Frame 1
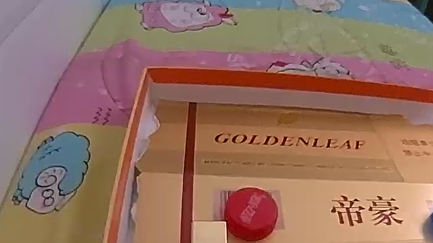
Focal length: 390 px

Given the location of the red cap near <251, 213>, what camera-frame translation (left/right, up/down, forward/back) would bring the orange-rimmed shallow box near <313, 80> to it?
4.7 centimetres to the left, 9.3 centimetres down and 9.1 centimetres back

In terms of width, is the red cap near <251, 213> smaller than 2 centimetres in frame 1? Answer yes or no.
no

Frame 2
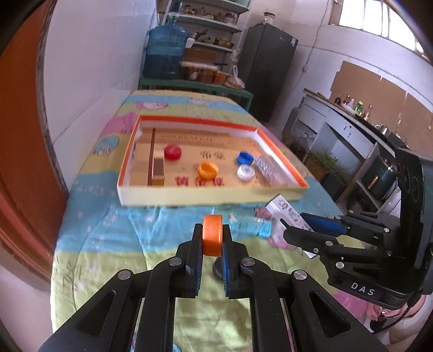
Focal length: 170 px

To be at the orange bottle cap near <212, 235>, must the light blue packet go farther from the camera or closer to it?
closer

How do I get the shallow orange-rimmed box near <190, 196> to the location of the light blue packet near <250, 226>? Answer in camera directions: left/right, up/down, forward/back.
7.6 centimetres to the right, 3.8 centimetres down and 0.0 centimetres forward

